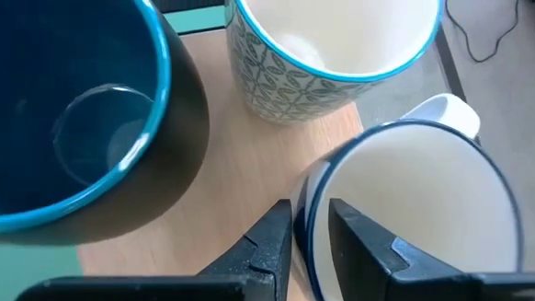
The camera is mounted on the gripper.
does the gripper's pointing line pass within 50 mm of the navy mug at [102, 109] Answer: Nope.
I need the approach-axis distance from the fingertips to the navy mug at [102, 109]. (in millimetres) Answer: 69 mm.
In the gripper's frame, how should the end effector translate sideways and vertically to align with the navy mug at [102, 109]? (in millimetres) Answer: Left 115 mm / up 28 mm.
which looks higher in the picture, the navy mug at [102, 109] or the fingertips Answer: The navy mug at [102, 109].
